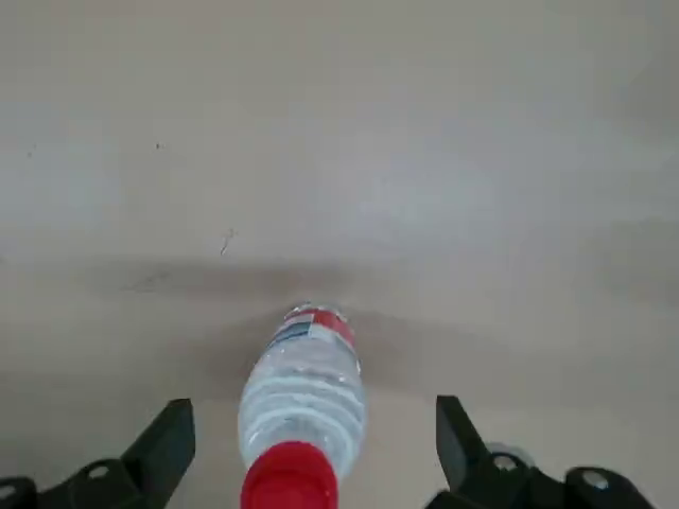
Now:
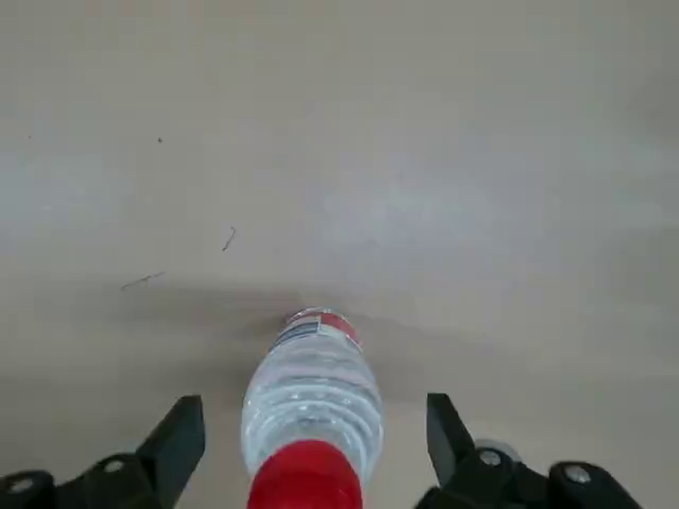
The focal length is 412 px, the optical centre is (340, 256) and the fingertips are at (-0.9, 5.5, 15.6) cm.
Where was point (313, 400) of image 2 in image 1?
[301, 402]
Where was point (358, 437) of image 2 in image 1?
[342, 438]
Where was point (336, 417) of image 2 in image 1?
[325, 415]
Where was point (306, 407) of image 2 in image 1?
[296, 405]
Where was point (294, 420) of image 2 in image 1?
[285, 418]
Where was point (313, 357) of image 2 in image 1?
[302, 361]
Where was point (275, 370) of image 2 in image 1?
[267, 372]
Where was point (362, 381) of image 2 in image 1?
[348, 384]
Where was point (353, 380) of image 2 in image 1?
[340, 383]
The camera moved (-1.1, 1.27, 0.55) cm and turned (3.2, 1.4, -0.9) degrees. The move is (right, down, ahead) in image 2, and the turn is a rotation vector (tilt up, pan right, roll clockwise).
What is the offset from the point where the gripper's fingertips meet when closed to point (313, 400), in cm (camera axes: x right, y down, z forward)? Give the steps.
Match in image 1: (301, 402)
Lens distortion: small
With the camera's turn undone = (301, 402) rotated by (-3.2, -1.4, 0.9) degrees = (287, 428)
Shift in y = 428 - 400 = 28 px
Pixels from centre = 428 - 256 = 172 px
Depth = (focal length * move down - pixels from centre * move ahead) / shift = (412 * 1.27 - 172 * 0.55) / 28 = (523.24 - 94.6) / 28 = 428.64 / 28 = 15.3 cm
Right of the camera = (x - centre x) * depth / focal length = (313 - 340) * 15.3 / 412 = -1.0 cm
Down from the camera = (y - centre y) * depth / focal length = (400 - 256) * 15.3 / 412 = 5.3 cm
From the fingertips = (right, down, depth) - fingertips = (-1.0, 5.3, 15.3) - (-0.9, 5.5, 15.6) = (-0.1, -0.2, -0.3) cm
Between the fingers? yes
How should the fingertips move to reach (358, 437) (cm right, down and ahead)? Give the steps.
Match in image 1: (342, 438)
Lens distortion: small
With the camera's turn undone = (342, 438) rotated by (-3.2, -1.4, 0.9) degrees = (329, 466)
Shift in x = 329 - 358 = -29 px
Pixels from centre = 329 - 340 = -11 px
Depth = (focal length * move right - pixels from centre * move ahead) / shift = (412 * (-1.1) - (-11) * 0.55) / (-29) = (-453.2 - (-6.05)) / (-29) = -447.15 / (-29) = 15.4 cm
Right of the camera = (x - centre x) * depth / focal length = (358 - 340) * 15.4 / 412 = 0.7 cm
Down from the camera = (y - centre y) * depth / focal length = (437 - 256) * 15.4 / 412 = 6.8 cm
From the fingertips = (right, down, depth) - fingertips = (0.7, 6.8, 15.4) - (-0.9, 5.5, 15.6) = (1.6, 1.3, -0.2) cm
Between the fingers? maybe
